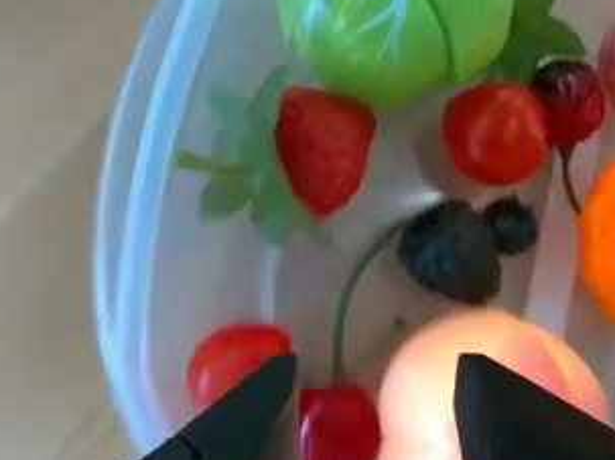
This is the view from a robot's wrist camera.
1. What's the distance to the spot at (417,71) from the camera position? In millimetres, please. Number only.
147
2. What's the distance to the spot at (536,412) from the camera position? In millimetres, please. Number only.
80
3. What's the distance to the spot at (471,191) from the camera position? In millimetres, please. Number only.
177
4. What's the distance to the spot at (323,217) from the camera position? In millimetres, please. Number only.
171
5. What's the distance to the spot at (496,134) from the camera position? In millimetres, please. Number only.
155
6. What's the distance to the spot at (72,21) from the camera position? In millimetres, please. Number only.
180
